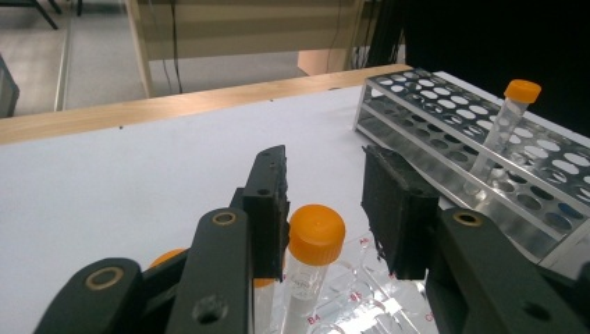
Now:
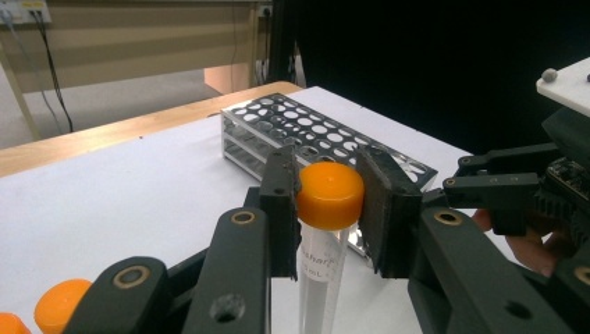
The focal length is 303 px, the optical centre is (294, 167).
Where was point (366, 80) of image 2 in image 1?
[481, 75]
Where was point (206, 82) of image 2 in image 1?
[299, 66]
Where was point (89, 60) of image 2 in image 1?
[204, 34]
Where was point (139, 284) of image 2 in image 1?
on the gripper
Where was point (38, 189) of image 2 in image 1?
[188, 134]
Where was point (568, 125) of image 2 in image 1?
out of view
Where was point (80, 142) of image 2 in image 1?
[215, 99]
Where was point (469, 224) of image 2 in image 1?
on the gripper
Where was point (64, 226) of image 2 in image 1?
[213, 170]
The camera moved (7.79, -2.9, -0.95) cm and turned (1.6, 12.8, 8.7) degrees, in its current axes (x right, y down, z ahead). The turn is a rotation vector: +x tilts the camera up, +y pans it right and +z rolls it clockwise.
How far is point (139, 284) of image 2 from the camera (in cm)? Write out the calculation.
In image 1: it moves with the camera, so can't triangulate
Depth by eye ≈ 5.6 cm
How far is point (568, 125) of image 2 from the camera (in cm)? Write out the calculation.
In image 1: out of view, so can't triangulate
Depth by eye ≈ 14.8 cm
